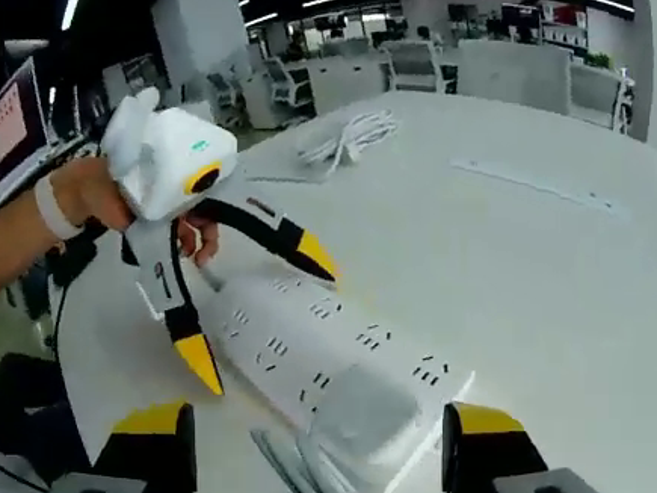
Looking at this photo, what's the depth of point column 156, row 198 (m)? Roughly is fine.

0.17 m.

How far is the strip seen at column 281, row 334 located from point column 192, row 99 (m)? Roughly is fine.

4.98 m.

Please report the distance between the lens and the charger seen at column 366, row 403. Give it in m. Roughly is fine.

0.17 m.

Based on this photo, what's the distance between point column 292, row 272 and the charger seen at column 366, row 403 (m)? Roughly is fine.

0.14 m.

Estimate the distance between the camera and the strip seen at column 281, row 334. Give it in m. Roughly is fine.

0.22 m.

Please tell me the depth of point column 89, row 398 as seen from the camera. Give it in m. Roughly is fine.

0.21 m.

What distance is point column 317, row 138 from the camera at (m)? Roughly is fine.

0.65 m.

